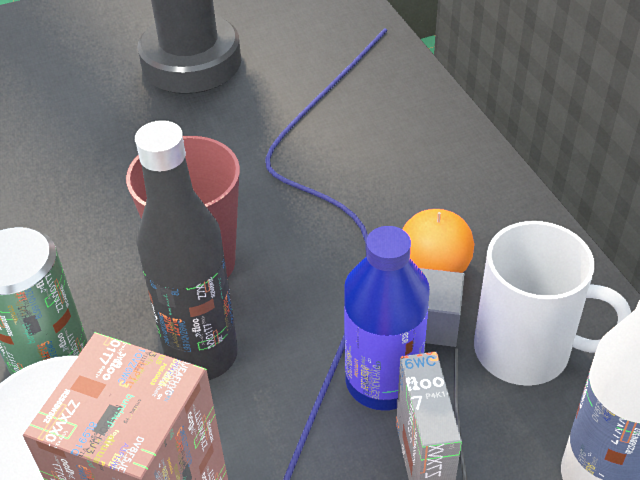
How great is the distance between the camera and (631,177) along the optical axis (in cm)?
108.1

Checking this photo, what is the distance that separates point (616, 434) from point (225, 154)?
1.240 ft

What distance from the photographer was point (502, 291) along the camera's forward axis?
0.675 m

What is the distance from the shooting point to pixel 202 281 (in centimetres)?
66.6

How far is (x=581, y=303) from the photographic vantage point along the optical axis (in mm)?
683

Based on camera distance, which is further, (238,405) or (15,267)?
(238,405)

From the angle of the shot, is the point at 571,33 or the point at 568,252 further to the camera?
the point at 571,33

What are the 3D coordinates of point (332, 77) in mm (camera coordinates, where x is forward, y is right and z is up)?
(1017, 14, 177)

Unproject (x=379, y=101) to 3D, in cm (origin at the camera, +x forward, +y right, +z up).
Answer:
(98.7, 6.3, 14.6)

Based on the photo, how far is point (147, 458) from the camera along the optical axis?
1.563 feet

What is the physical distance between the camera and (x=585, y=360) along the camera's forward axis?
751 mm

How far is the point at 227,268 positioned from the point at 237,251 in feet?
0.118

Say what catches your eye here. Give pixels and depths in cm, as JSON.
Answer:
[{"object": "bottle", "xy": [183, 257], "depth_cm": 64.4}]

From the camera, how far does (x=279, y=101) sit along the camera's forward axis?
0.991m

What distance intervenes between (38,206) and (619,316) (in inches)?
21.14

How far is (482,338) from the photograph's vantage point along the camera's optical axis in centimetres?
73.4

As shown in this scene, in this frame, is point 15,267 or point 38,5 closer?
point 15,267

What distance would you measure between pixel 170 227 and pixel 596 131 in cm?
66.3
